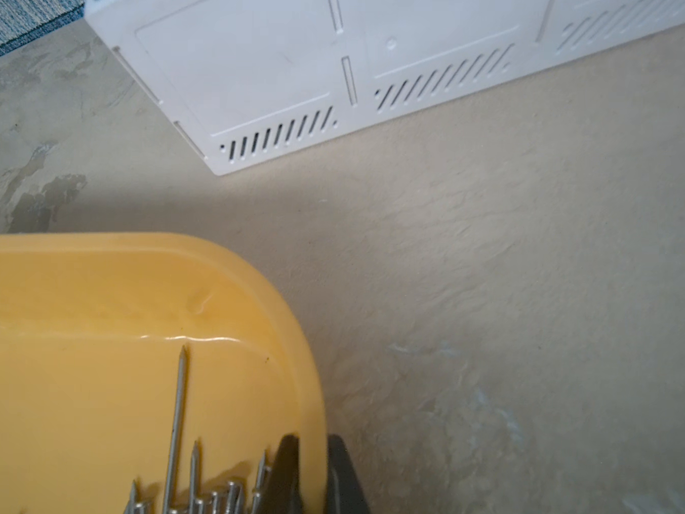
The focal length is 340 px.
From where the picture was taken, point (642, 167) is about 14.6 centimetres away.
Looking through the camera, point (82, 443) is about 13.5 centimetres away.
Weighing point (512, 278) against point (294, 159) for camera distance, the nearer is point (512, 278).
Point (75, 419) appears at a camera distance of 13.8 centimetres.
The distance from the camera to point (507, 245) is 14.4 centimetres.
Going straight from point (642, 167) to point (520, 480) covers 11.9 centimetres.
